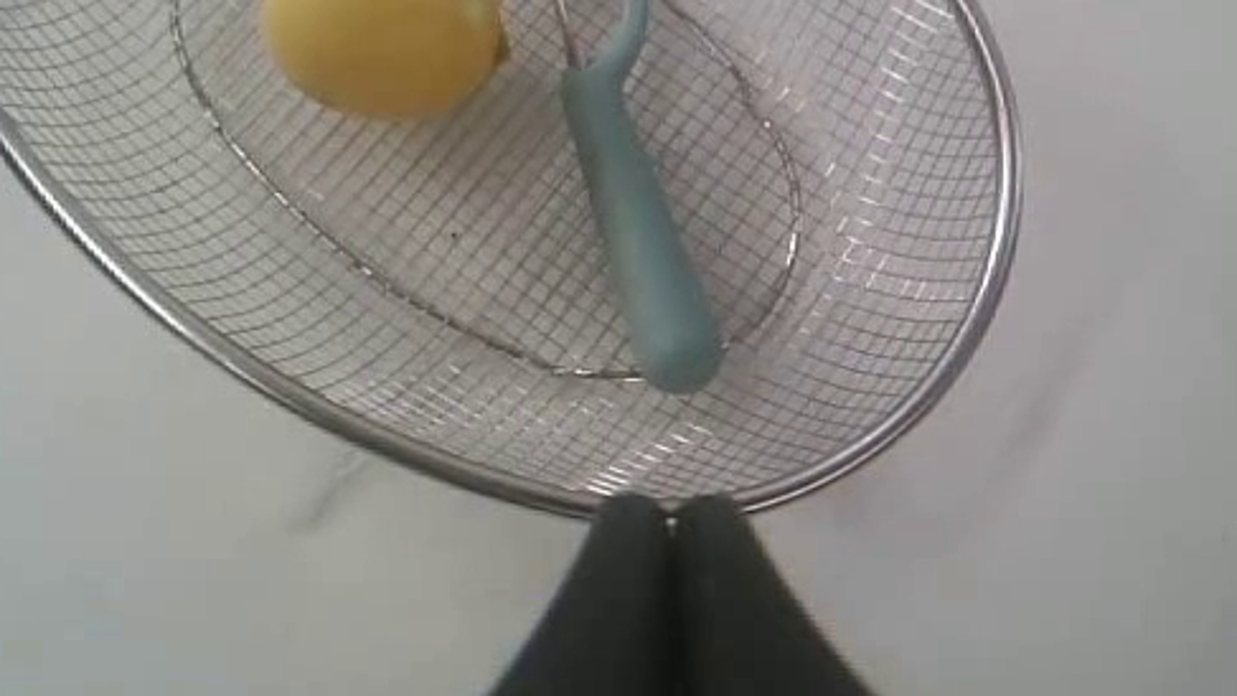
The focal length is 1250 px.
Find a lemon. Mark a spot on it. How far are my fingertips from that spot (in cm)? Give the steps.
Where the fingertips would meet: pixel (667, 613), depth ≈ 12.0 cm
Lemon: pixel (379, 3), depth ≈ 32.1 cm
Ahead = object depth − fingertip depth = 32.1 − 12.0 = 20.1 cm
Right of the fingertips ≈ -7.1 cm
Down from the fingertips ≈ -10.0 cm
Total distance = √(ahead² + right² + down²) = √(20.1² + (-7.1)² + (-10.0)²) = 23.5 cm
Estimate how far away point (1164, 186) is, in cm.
39.1
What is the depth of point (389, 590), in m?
0.343
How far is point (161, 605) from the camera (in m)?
0.338
